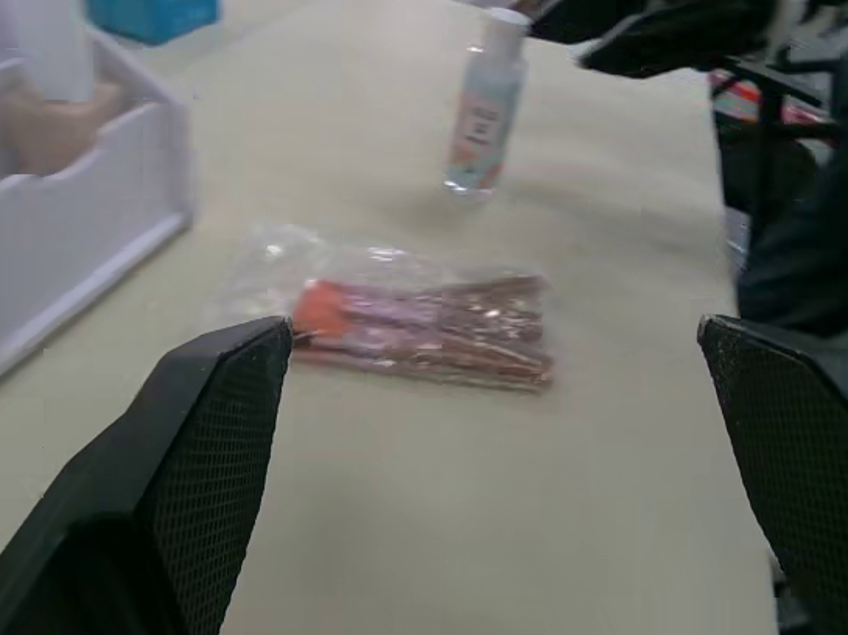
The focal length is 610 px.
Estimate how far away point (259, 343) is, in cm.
8.7
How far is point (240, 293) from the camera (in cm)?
26.8
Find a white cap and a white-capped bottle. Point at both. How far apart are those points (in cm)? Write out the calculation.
White cap: pixel (506, 31), depth ≈ 30.9 cm
White-capped bottle: pixel (495, 70), depth ≈ 32.1 cm
Gap in the image plane ≈ 1.7 cm
Depth gap = 32.1 - 30.9 = 1.2 cm
Straight-line distance = sqrt(gap in the image plane^2 + depth gap^2) = sqrt(1.7^2 + 1.2^2) = 2.1 cm
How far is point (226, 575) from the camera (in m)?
0.072
